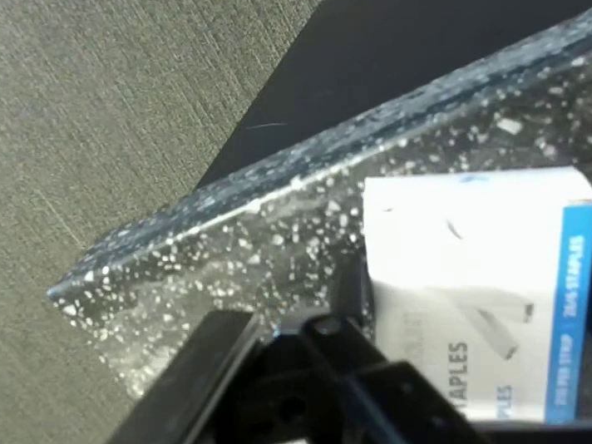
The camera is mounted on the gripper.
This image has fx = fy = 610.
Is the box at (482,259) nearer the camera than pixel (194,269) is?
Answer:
Yes.
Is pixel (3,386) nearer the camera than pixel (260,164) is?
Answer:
No.
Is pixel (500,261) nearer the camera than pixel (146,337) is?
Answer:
Yes.
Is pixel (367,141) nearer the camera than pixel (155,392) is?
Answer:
No.
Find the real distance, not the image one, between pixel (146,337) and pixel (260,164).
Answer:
0.066 m.
